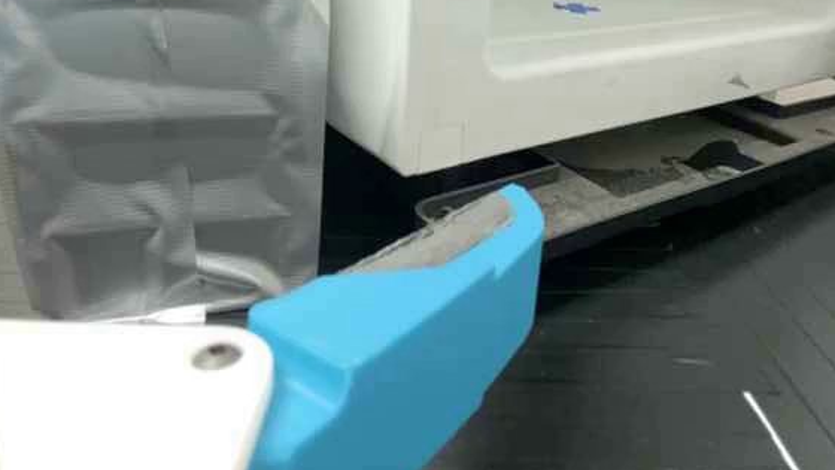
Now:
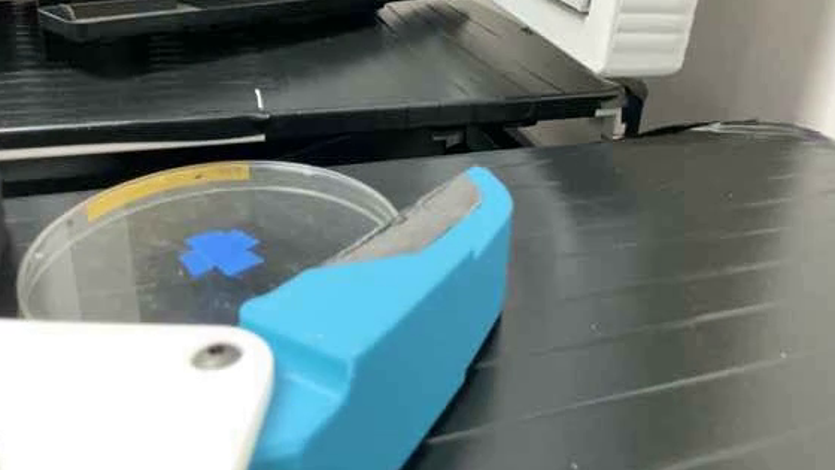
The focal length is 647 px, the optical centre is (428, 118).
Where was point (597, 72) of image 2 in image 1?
out of view
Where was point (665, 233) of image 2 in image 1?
out of view
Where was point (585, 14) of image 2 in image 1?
out of view
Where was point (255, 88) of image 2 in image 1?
[744, 384]
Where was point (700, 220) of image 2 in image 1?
out of view
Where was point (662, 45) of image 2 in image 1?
out of view
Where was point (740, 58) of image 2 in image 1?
out of view
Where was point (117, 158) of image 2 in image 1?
out of view
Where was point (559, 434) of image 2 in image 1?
out of view
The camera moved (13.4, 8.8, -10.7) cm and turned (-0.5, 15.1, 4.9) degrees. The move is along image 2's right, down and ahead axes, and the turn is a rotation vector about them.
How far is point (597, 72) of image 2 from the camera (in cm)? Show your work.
Match in image 1: out of view, so can't triangulate
Estimated depth ≈ 25.4 cm
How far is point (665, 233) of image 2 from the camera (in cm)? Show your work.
Match in image 1: out of view, so can't triangulate
Estimated depth ≈ 20.3 cm
